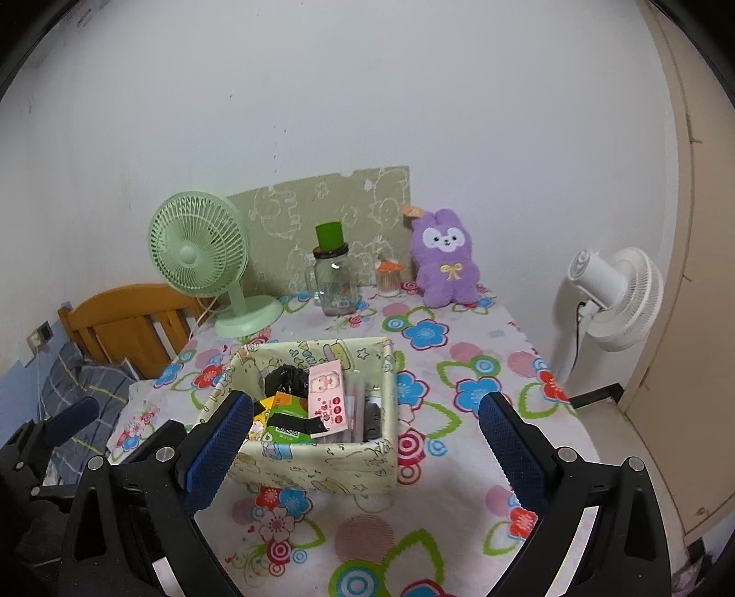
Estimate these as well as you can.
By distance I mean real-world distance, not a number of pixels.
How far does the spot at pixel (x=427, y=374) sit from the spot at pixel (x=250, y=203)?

Approximately 556 mm.

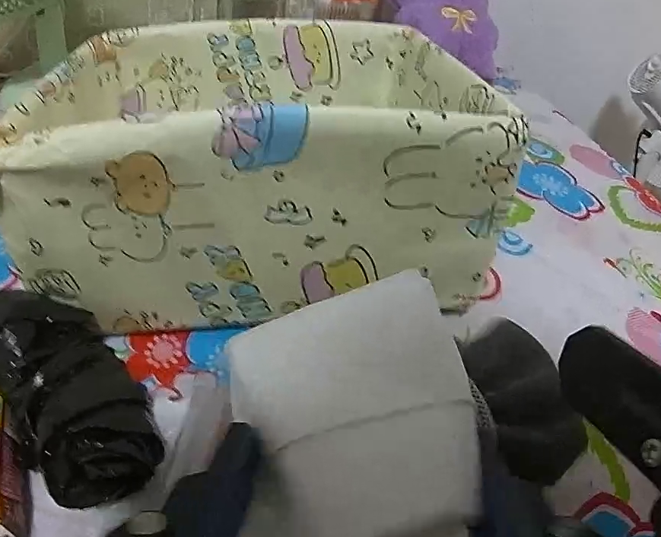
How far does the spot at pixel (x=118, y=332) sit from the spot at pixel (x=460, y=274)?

Approximately 149 mm.

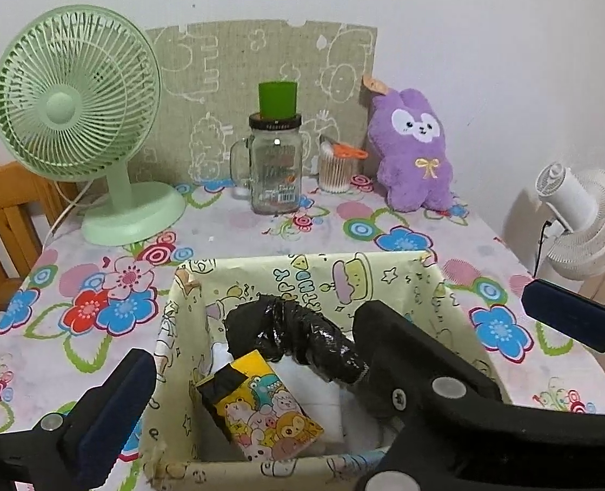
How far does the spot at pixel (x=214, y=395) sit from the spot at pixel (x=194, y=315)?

Approximately 66 mm.

